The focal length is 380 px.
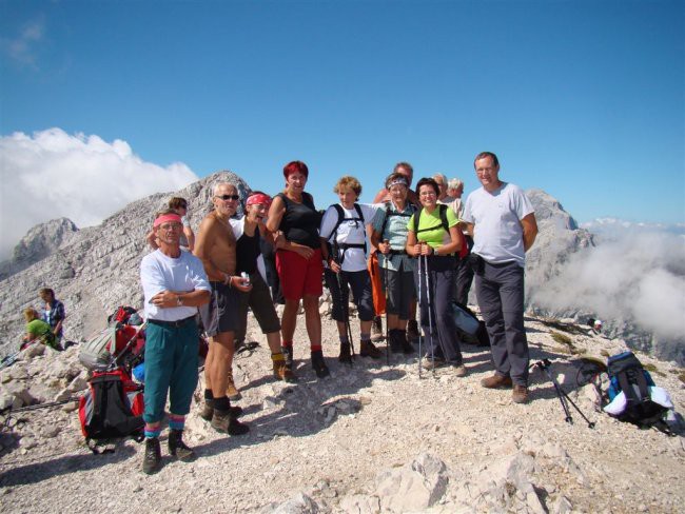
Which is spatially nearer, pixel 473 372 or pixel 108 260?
pixel 473 372

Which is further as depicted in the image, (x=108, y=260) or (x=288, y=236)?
(x=108, y=260)

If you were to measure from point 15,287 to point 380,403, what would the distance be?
62.5 m

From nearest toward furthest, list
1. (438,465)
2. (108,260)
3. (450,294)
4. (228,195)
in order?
(438,465) < (228,195) < (450,294) < (108,260)

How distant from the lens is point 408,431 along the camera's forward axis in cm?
484

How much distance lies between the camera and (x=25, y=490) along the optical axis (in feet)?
14.3

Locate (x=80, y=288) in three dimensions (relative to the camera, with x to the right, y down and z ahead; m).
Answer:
(-32.14, 3.82, 46.78)

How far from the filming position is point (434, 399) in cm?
557

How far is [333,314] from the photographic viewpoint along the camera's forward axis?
274 inches

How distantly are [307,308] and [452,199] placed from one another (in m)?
4.31

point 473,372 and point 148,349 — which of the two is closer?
point 148,349

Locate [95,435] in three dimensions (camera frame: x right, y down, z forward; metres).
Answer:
(-3.26, 2.36, 5.03)

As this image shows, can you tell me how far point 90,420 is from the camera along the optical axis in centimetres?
502

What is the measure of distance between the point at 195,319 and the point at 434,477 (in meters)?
3.11

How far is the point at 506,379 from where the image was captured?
567 cm

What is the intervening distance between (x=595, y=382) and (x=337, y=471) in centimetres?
381

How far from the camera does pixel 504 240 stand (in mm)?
5238

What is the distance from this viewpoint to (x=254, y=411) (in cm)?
569

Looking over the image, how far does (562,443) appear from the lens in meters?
4.27

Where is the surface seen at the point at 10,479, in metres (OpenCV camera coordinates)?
(-4.02, 2.69, 4.61)

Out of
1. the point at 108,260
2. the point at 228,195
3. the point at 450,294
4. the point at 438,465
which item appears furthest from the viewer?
the point at 108,260

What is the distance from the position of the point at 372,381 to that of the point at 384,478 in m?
2.66

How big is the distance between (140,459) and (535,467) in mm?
4493
